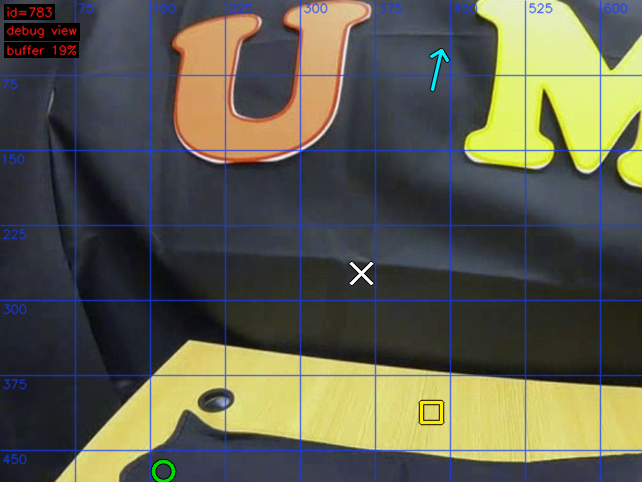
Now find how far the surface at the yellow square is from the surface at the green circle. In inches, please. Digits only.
13.9

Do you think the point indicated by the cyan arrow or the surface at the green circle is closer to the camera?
surface at the green circle

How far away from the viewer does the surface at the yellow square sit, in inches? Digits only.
19.1

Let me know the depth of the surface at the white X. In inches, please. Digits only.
23.5

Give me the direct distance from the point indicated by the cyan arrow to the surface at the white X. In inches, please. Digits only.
15.0

